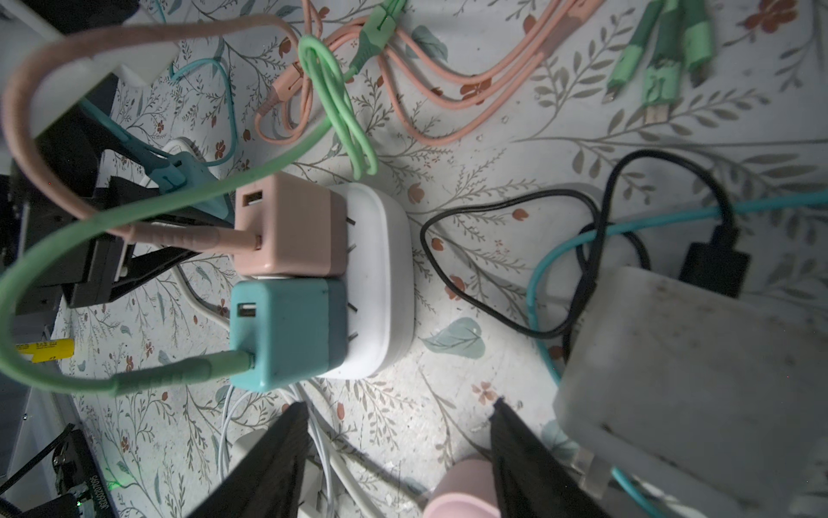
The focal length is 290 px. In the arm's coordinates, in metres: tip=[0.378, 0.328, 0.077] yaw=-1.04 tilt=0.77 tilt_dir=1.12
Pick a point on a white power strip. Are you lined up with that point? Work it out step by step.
White power strip: at (381, 263)
Going straight down, the gripper lands at: (455, 372)
Error right in the picture ≈ -0.026 m
Error up in the picture ≈ 0.052 m
Picture right, in the arm's axes = (cos(yaw), sin(yaw)) = (cos(-1.04), sin(-1.04)) = (0.506, -0.862)
Picture up, in the arm's axes = (-sin(yaw), cos(yaw)) = (0.862, 0.506)
Move = error right × picture right + error up × picture up = -0.026 × (0.506, -0.862) + 0.052 × (0.862, 0.506) = (0.032, 0.049) m
Goal = tip + move = (0.378, 0.328) + (0.032, 0.049) = (0.410, 0.377) m
Length of the move = √(0.032² + 0.049²) = 0.059 m
Lined up (within 0.02 m)? 0.059 ≥ 0.02, so no
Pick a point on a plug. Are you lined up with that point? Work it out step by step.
Plug: at (289, 209)
Going straight down, the gripper lands at: (455, 372)
Error right in the picture ≈ -0.046 m
Error up in the picture ≈ 0.070 m
Picture right, in the arm's axes = (cos(yaw), sin(yaw)) = (cos(-1.04), sin(-1.04)) = (0.506, -0.862)
Picture up, in the arm's axes = (-sin(yaw), cos(yaw)) = (0.862, 0.506)
Move = error right × picture right + error up × picture up = -0.046 × (0.506, -0.862) + 0.070 × (0.862, 0.506) = (0.037, 0.075) m
Goal = tip + move = (0.378, 0.328) + (0.037, 0.075) = (0.415, 0.403) m
Length of the move = √(0.037² + 0.075²) = 0.084 m
Lined up (within 0.02 m)? 0.084 ≥ 0.02, so no
